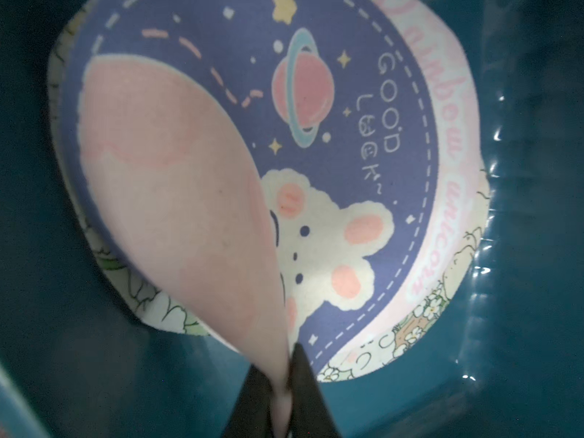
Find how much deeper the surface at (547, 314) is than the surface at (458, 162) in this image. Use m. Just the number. 0.023
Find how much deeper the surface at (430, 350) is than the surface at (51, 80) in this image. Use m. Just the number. 0.135
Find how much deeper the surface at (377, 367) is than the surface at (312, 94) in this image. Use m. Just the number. 0.081
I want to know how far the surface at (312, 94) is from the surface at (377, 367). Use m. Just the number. 0.181
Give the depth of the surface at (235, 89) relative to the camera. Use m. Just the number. 0.094
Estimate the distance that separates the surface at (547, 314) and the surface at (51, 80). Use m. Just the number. 0.280
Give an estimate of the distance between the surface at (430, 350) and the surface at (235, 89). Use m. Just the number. 0.229
